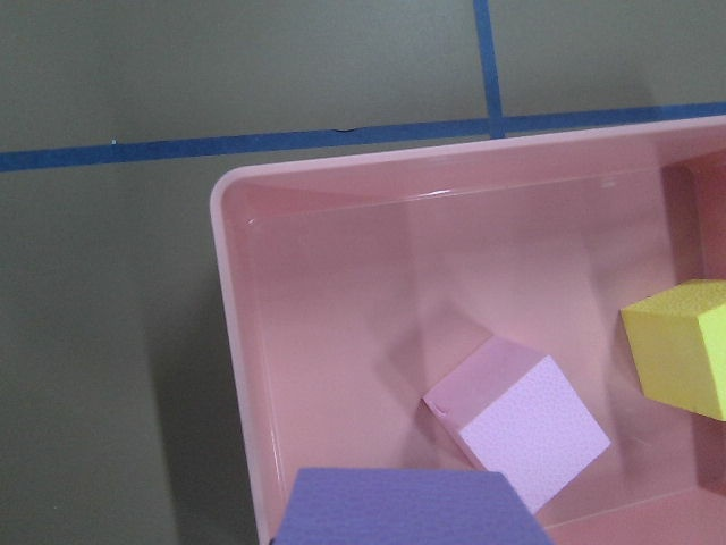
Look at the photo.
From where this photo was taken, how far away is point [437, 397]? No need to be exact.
0.30 m
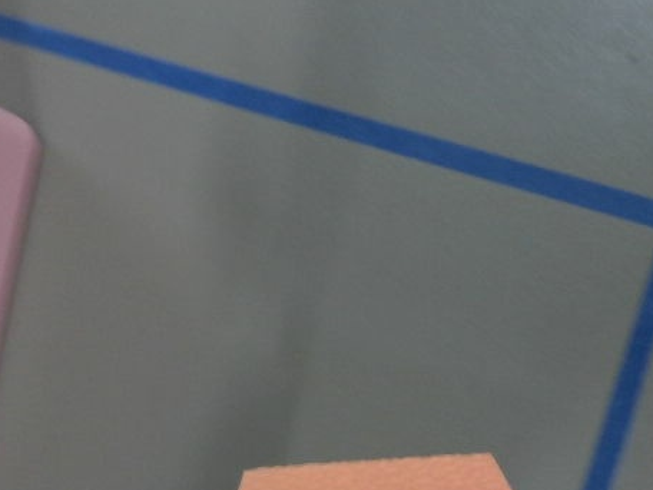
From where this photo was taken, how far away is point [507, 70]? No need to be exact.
0.26 m
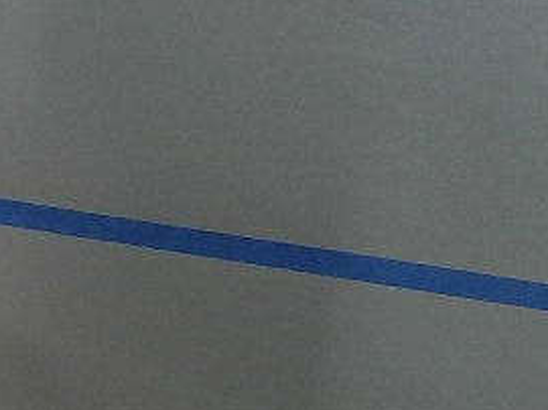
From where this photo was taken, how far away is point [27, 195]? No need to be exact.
0.37 m
